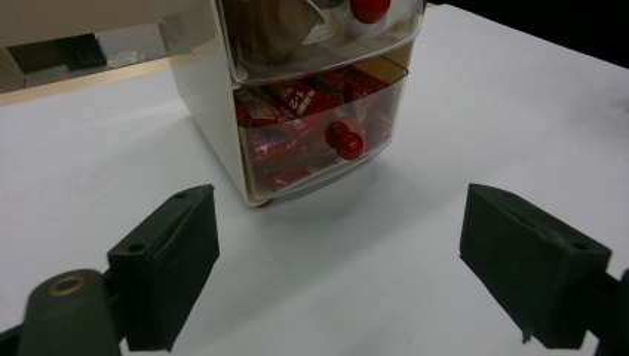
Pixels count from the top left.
Between the point at column 159, row 64 and the point at column 457, row 313, which is at greater depth? Answer in a sentence. -> Looking at the point at column 159, row 64 and the point at column 457, row 313, the one further back is the point at column 159, row 64.
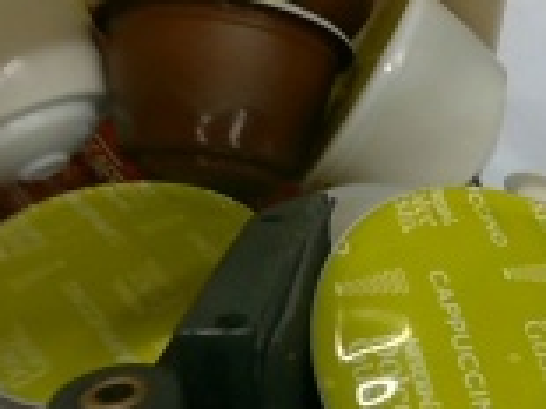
Between the point at column 445, row 75 and the point at column 336, row 375, which is at greater depth? Answer in a sentence. -> Looking at the point at column 445, row 75 and the point at column 336, row 375, the one further back is the point at column 445, row 75.
